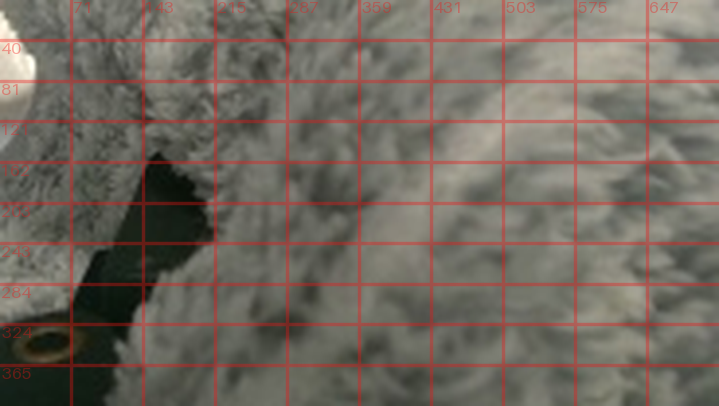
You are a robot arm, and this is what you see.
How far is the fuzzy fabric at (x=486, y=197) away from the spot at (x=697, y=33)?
2.1cm
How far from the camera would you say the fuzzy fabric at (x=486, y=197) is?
5.8cm
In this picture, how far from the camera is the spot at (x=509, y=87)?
6.1cm
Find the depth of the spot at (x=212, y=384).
6.4cm
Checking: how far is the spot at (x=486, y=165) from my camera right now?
5.9cm
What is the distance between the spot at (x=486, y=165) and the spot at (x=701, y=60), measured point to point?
1.9cm
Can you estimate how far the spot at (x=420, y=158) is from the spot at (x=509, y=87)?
0.8cm
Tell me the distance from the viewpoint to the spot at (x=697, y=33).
6.3cm
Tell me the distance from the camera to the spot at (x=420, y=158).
6.1cm
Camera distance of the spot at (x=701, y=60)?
6.3cm
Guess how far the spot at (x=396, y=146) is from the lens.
6.2cm
